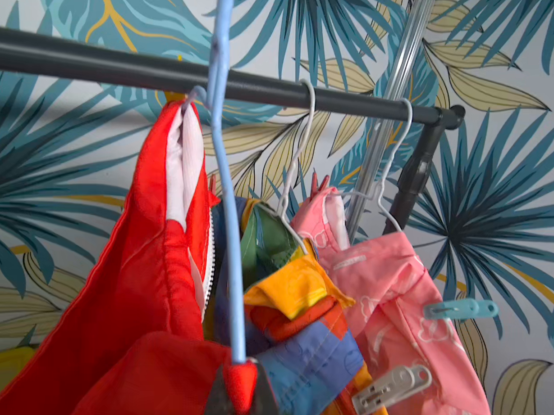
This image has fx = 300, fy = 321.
Operator: Can you tell how far the red peg near (241, 390) is from the camera (m)? Number only.
Robot: 0.078
Operator: Is the spot at (386, 1) at less than 0.5 metres from the camera?
Robot: No.
Operator: Where along the depth axis is the spot at (68, 106), counting from the camera (m)? Number only.
Robot: 0.439
Operator: Estimate the real-world distance between the red peg near (241, 390) and the spot at (436, 354). Give it in m. Number only.
Robot: 0.272
